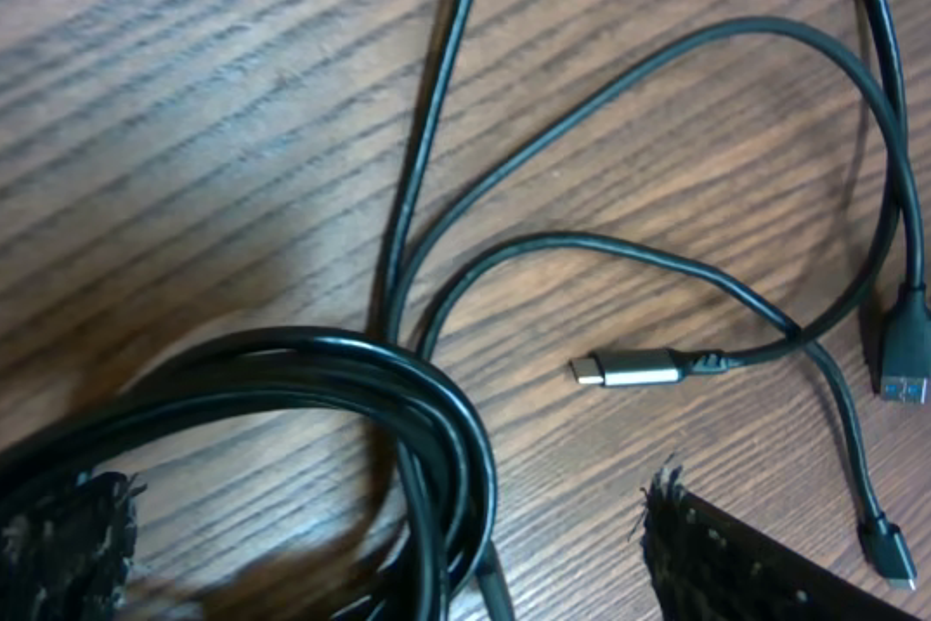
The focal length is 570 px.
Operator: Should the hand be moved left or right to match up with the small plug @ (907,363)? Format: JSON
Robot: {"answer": "right"}
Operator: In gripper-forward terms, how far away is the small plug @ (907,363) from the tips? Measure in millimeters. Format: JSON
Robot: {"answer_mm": 97}
